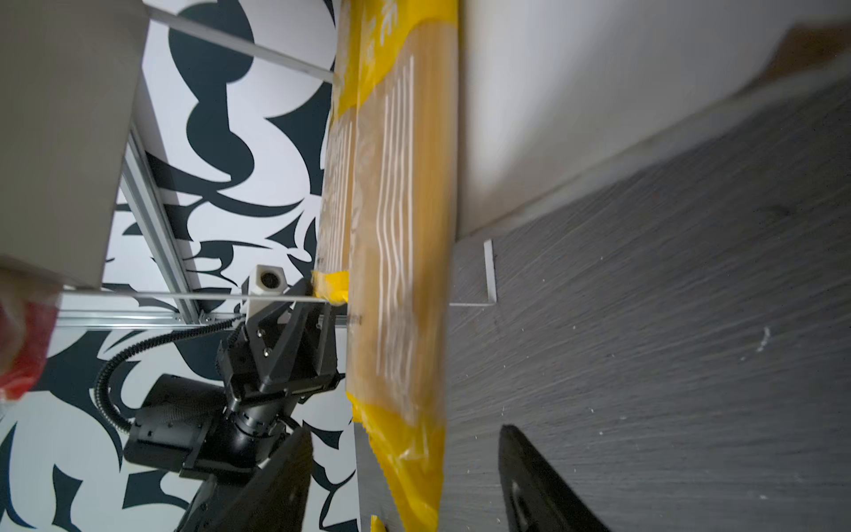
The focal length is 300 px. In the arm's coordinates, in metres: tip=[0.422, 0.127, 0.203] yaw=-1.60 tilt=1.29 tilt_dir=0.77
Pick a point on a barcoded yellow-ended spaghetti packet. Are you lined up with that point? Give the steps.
Barcoded yellow-ended spaghetti packet: pixel (406, 142)
Where the gripper would land if it went straight down: (405, 439)
Gap right in the image: about 0.009 m
Gap up in the image: about 0.095 m
Image right, in the arm's axes = (cos(yaw), sin(yaw)) = (cos(-1.60), sin(-1.60)) = (-0.029, -1.000)
Image up, in the arm's axes = (-sin(yaw), cos(yaw)) = (1.000, -0.029)
Move = gap right * image right + gap up * image up = 0.009 * (-0.029, -1.000) + 0.095 * (1.000, -0.029) = (0.095, -0.012) m
Target = tip + move = (0.422, 0.127) + (0.095, -0.012) = (0.517, 0.115) m
Distance to move = sqrt(0.095^2 + (-0.012)^2) = 0.096 m
Lined up (within 0.02 m)? 0.096 >= 0.02, so no
